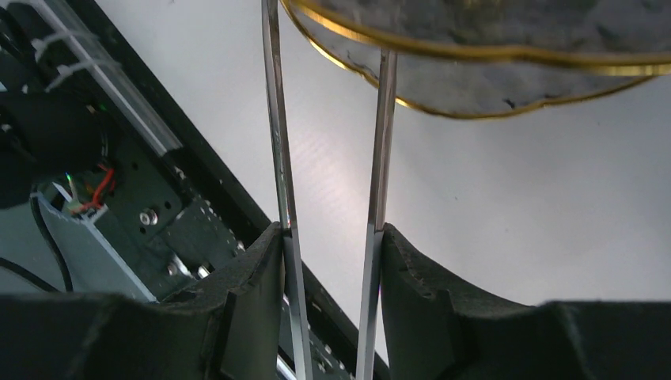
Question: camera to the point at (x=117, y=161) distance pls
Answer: 271 millimetres from the camera.

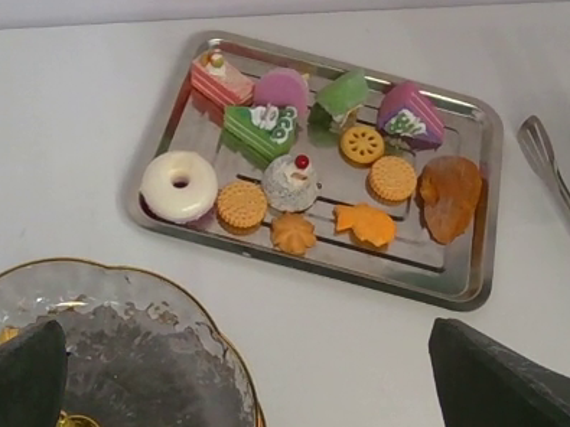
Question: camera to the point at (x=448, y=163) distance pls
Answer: 630 millimetres from the camera.

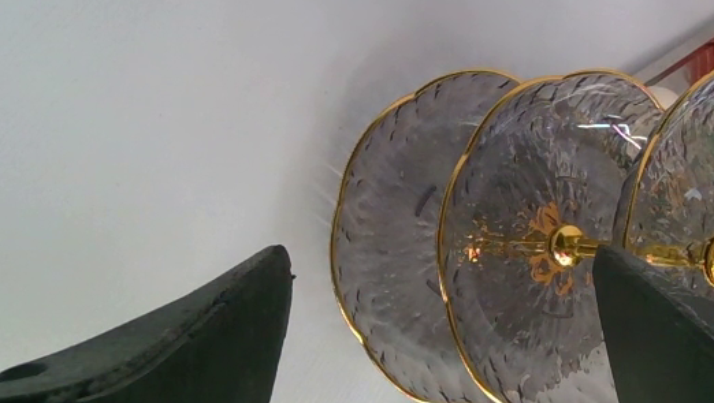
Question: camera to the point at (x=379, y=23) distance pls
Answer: 420 millimetres from the camera.

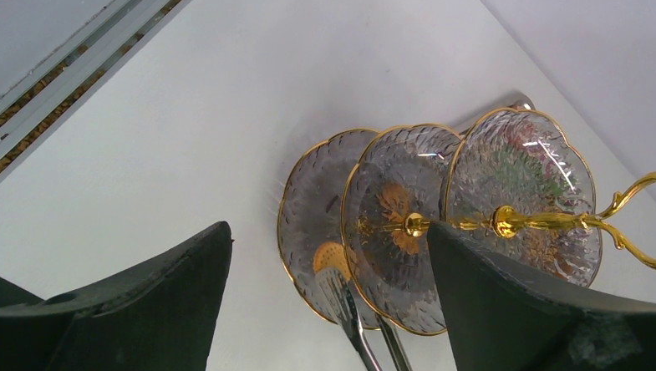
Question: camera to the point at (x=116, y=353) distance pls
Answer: 70 millimetres from the camera.

